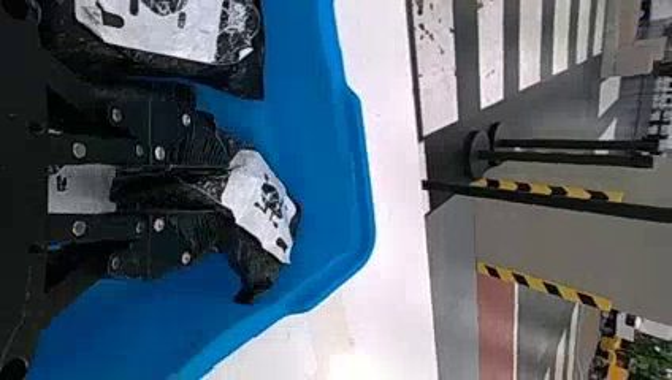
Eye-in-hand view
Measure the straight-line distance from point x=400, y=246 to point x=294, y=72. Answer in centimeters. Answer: About 26.3 cm, straight-line.
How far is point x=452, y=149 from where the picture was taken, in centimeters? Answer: 209.2 cm from the camera.
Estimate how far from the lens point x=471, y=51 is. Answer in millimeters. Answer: Close to 2101 mm.
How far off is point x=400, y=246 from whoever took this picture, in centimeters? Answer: Depth: 41.5 cm.
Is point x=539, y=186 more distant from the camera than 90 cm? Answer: yes
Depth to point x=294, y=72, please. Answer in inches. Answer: I'd estimate 8.8 in.
